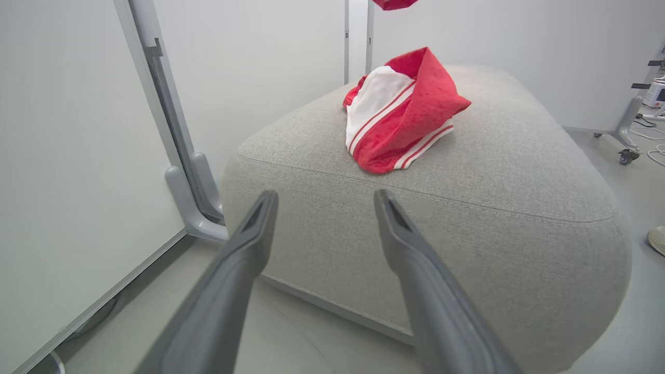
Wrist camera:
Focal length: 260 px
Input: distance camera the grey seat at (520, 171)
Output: 27.8 cm
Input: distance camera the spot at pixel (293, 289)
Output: 45.7 cm
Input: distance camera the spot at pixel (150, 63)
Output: 49.0 cm
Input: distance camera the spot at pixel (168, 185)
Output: 57.6 cm
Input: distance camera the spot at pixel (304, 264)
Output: 38.9 cm
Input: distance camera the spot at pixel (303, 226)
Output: 35.3 cm
